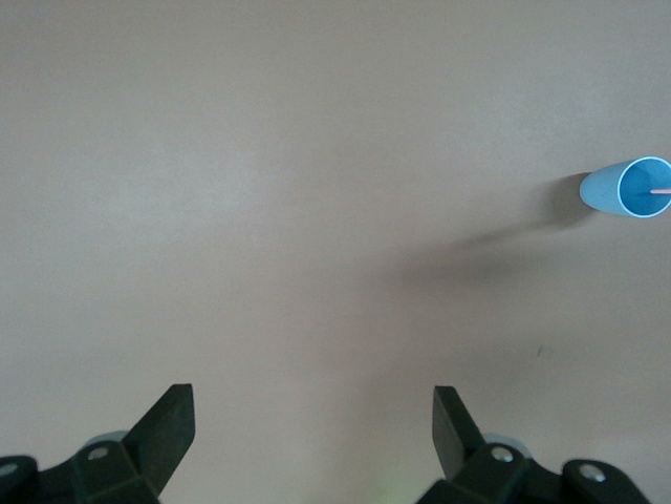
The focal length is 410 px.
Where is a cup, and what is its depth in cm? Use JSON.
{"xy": [629, 188], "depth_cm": 59.4}
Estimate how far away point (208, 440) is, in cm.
67.2
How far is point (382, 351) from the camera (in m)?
0.656
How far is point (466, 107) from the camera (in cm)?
60.6
